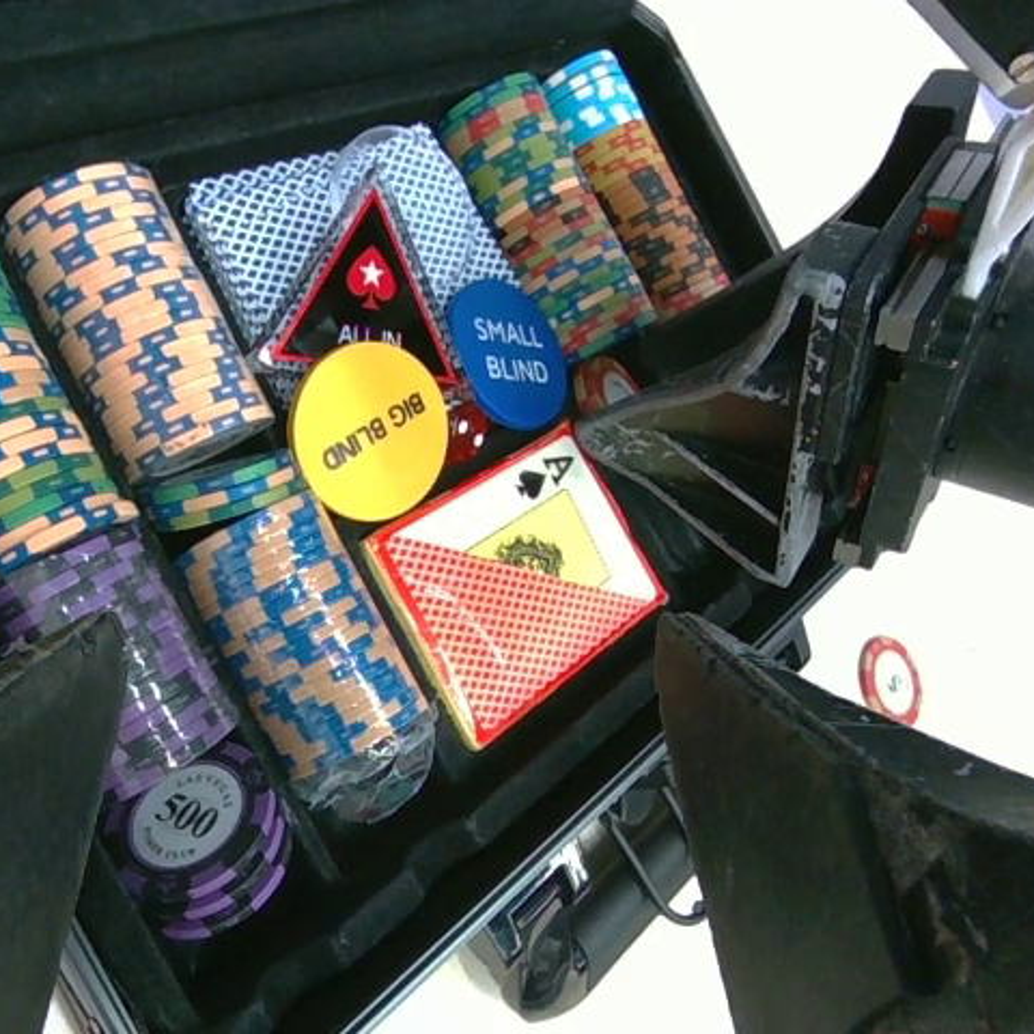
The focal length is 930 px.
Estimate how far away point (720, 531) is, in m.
0.268
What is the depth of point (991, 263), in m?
0.188
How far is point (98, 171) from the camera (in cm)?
21.1
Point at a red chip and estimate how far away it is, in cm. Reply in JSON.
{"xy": [888, 673], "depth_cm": 39.9}
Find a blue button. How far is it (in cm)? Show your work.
Position in the image: (509, 350)
Endpoints: (483, 281), (537, 426)
Size in pixels = √((537 - 483)² + (426 - 281)²) = 155 px
Physical size ≈ 4.8 cm
Distance = focal length × physical size / size in pixels = 930 × 4.8 / 155 = 28.8 cm
